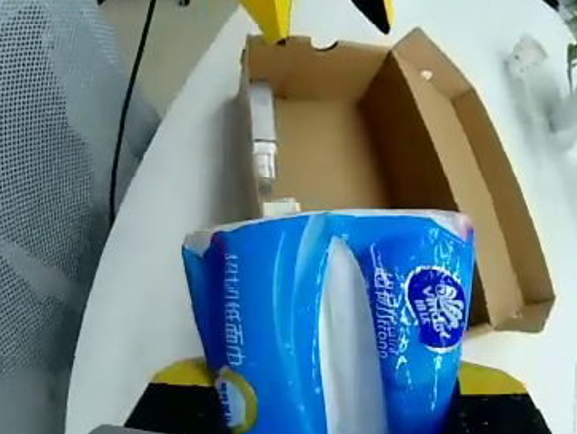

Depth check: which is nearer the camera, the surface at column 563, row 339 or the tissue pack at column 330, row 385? The tissue pack at column 330, row 385 sits closer.
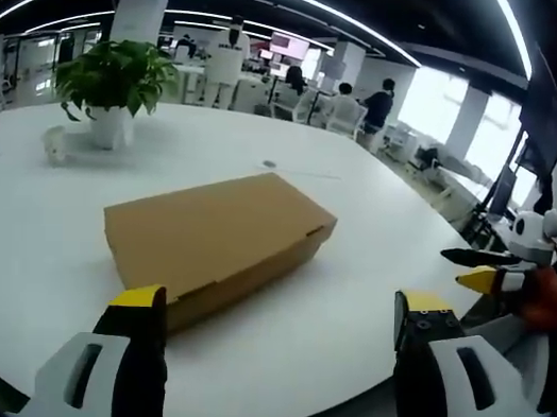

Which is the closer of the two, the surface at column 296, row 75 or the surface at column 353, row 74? The surface at column 296, row 75, it seems.
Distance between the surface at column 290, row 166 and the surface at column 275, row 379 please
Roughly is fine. I'd say 59 centimetres.
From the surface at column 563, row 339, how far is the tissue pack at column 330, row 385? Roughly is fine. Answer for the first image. It comes to 44 centimetres.
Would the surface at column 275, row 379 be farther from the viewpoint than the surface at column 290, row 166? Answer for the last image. no
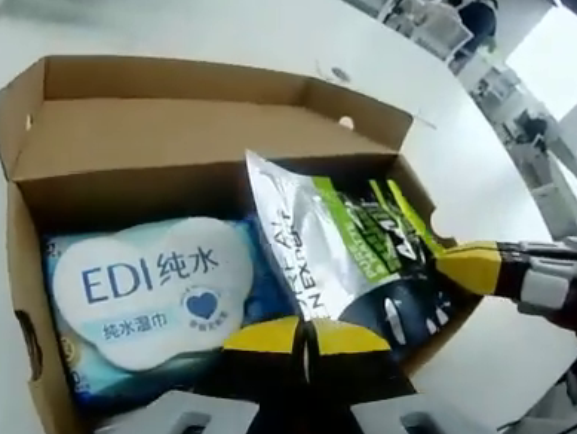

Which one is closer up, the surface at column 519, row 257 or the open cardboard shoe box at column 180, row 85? Closer: the surface at column 519, row 257
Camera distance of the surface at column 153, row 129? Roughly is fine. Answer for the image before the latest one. Maybe 65 centimetres.
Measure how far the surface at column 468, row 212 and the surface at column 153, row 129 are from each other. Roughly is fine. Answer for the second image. About 259 centimetres.
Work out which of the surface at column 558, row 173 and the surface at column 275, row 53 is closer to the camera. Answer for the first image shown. The closer one is the surface at column 275, row 53.
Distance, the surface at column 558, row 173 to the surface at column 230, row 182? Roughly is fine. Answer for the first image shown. About 54 centimetres, straight-line.
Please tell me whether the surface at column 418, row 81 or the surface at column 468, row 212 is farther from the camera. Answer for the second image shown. That would be the surface at column 418, row 81.
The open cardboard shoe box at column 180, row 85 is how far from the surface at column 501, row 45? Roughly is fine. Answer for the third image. 612 centimetres or so.
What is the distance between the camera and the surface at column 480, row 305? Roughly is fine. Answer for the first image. About 22 centimetres from the camera.
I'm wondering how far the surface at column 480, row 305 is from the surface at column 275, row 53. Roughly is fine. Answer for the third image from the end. roughly 29 centimetres
